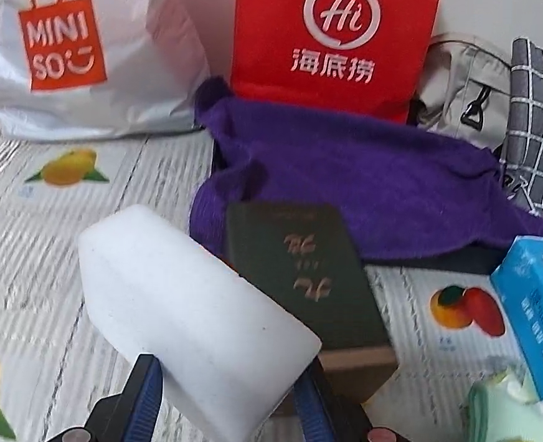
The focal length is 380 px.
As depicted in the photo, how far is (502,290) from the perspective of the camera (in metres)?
0.304

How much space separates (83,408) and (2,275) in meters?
0.132

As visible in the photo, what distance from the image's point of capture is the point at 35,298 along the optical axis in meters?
0.231

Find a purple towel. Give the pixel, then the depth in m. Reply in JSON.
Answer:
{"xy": [358, 172], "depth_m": 0.409}

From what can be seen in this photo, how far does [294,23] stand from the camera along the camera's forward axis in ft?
1.249

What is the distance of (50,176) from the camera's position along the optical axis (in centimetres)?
32.9

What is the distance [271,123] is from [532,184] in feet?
1.144

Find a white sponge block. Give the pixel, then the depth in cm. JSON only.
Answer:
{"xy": [190, 315], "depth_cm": 10.2}

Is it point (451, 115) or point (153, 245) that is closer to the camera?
point (153, 245)

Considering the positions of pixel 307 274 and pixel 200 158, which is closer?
pixel 307 274

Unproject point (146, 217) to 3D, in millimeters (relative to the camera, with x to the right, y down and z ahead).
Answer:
(-40, -2, 119)

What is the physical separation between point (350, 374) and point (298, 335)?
0.292 ft

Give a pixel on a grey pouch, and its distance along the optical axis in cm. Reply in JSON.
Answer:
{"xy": [464, 85], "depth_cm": 44.7}

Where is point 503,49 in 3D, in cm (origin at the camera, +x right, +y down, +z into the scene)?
(31.5, -23.7, 41.0)

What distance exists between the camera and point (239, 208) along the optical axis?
242mm

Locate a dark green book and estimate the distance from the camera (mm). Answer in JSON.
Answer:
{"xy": [309, 284], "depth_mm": 202}

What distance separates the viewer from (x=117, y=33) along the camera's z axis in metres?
0.288

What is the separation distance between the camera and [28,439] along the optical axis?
159mm

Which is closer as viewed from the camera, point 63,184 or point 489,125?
point 63,184

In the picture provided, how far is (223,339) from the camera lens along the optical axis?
10.0 centimetres

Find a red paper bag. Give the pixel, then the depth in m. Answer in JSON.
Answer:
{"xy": [334, 16], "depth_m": 0.375}

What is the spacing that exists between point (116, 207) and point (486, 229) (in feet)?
1.224

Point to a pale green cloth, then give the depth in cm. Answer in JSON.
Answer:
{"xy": [502, 415], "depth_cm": 18.6}
